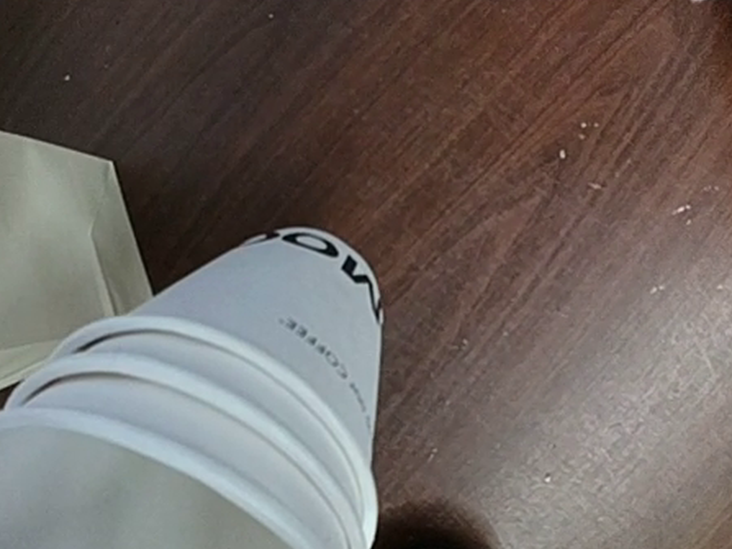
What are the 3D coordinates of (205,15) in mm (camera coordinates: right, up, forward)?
(-101, 170, 322)

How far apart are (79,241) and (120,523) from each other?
0.19 metres

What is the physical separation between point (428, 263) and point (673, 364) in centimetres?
15.4

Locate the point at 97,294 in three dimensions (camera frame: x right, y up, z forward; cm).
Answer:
(-14.2, -0.8, 26.9)

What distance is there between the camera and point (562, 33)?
0.29 meters

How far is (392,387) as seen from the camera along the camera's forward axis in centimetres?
30.4

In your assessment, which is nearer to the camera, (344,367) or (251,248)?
(344,367)

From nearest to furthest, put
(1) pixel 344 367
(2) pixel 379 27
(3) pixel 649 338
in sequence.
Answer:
1. (1) pixel 344 367
2. (3) pixel 649 338
3. (2) pixel 379 27

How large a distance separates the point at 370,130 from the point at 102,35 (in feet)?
0.68

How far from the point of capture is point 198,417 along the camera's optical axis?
8.2 centimetres

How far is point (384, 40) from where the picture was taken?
1.000 feet

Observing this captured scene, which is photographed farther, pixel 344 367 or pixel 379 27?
pixel 379 27

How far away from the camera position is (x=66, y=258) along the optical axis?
0.25 metres

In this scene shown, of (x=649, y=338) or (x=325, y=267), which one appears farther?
(x=649, y=338)

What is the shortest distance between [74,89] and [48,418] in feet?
1.13

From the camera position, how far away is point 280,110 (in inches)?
12.37

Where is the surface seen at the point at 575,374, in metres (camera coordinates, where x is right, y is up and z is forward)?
(0.117, -0.054, 0.289)

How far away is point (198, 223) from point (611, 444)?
0.28 metres

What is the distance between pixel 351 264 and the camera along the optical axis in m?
0.19

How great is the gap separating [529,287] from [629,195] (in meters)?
0.08

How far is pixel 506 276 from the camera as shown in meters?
0.29

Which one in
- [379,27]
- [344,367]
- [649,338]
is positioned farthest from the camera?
[379,27]

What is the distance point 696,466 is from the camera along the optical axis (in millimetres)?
276
